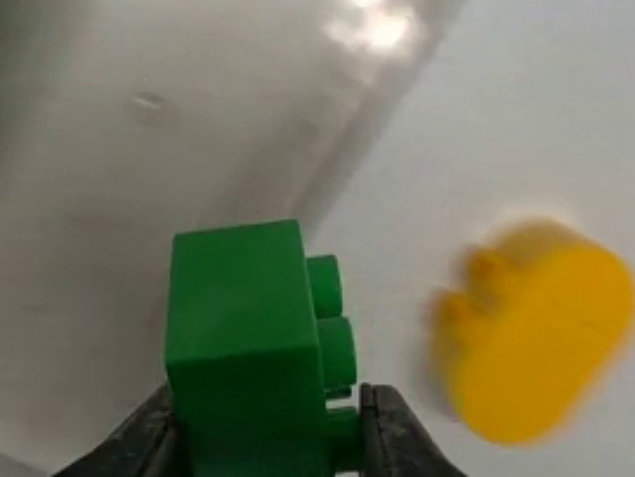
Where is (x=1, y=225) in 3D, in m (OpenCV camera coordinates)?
(-0.088, -0.003, 0.258)

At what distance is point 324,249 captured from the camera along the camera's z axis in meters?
0.27

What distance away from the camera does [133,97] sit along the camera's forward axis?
25.4cm

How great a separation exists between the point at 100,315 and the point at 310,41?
0.10 meters

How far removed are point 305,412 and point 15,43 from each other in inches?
6.43

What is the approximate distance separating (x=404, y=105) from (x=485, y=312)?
63 millimetres

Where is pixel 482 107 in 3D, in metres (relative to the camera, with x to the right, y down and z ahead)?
(0.048, -0.037, 0.270)

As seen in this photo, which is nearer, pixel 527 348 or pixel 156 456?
pixel 156 456

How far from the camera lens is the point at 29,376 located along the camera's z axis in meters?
0.27

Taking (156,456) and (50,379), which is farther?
(50,379)

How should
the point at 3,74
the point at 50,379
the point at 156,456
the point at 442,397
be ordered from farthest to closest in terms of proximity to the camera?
the point at 442,397 > the point at 50,379 > the point at 3,74 > the point at 156,456

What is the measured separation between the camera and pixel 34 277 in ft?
0.86

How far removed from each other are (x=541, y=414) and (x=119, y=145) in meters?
0.14

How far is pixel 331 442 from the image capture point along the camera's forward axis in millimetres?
127

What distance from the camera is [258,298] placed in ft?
0.43

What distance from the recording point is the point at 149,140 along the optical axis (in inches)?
10.16

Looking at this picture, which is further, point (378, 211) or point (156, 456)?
point (378, 211)

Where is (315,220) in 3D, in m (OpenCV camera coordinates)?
(-0.001, -0.005, 0.271)

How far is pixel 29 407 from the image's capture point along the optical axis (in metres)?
0.27

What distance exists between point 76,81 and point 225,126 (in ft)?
0.14

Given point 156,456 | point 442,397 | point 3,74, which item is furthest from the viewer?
point 442,397

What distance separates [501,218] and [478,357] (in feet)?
0.15

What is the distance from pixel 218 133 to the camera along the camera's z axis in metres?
0.26
